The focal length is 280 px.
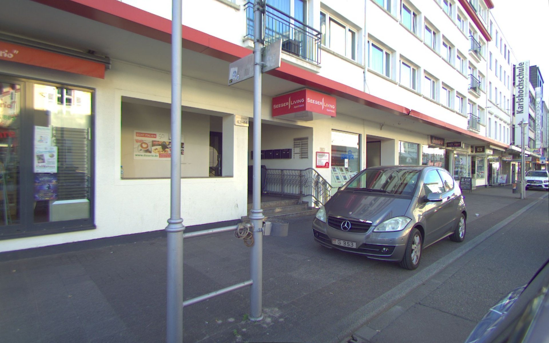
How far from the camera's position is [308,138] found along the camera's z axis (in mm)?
9131

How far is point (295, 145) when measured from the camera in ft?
31.5

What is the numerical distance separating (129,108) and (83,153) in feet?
8.35

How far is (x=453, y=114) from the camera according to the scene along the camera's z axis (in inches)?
731

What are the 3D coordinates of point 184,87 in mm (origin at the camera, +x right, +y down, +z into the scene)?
(-687, -618, 2270)

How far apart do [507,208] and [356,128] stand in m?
6.76

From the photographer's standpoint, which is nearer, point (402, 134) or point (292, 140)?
point (292, 140)

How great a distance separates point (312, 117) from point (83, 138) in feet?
20.3

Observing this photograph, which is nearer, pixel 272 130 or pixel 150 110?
pixel 150 110

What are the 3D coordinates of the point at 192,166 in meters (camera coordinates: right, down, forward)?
(-2.31, -0.05, 8.40)

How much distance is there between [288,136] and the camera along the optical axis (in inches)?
389

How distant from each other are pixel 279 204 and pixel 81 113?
18.1ft

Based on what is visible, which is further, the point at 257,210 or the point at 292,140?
the point at 292,140

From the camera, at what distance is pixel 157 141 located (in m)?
7.73

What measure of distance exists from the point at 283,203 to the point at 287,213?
76 centimetres

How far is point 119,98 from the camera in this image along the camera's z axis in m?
5.24

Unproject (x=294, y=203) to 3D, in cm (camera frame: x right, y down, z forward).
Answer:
(76, 107, 897)

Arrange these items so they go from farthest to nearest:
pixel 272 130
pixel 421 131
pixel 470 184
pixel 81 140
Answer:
pixel 470 184 > pixel 421 131 > pixel 272 130 > pixel 81 140

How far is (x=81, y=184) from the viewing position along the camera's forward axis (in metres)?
5.00

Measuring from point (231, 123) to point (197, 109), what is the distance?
88cm

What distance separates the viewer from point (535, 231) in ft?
23.3

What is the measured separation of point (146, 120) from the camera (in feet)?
24.7

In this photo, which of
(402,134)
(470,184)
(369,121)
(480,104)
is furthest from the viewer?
(480,104)
